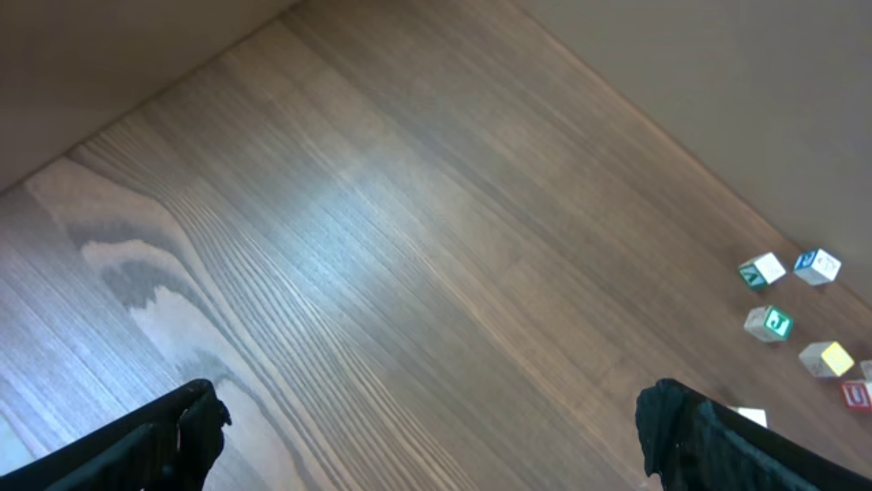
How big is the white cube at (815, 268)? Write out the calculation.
Physical size ≈ 4.1 cm
Edges: (808, 281), (826, 253)
Apparent size = √((826 − 808)² + (281 − 253)²) = 33 px
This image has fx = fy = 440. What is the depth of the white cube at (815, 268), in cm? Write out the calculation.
Distance = focal length × physical size ÷ apparent size = 440 × 4.1 ÷ 33 = 54.7 cm
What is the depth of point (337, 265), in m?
0.52
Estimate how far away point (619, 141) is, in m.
0.61
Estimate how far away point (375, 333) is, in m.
0.50
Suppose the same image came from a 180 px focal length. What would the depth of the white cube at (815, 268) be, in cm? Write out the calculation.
Distance = focal length × physical size ÷ apparent size = 180 × 4.1 ÷ 33 = 22.4 cm
